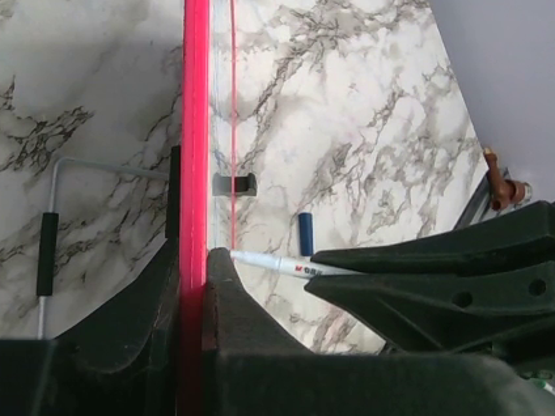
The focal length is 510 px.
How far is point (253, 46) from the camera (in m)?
0.475
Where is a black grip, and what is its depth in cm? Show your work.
Position in the image: (49, 217)
Endpoints: (43, 296), (50, 211)
Size in pixels = √((50 - 43)² + (296 - 211)²) = 85 px
Physical size ≈ 5.5 cm
Depth = focal length × physical size / size in pixels = 510 × 5.5 / 85 = 33.0 cm
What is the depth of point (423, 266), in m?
0.265
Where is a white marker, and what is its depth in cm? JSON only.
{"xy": [305, 270], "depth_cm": 28.7}
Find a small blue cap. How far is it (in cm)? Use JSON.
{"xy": [305, 217], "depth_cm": 49.4}
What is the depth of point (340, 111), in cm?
55.6
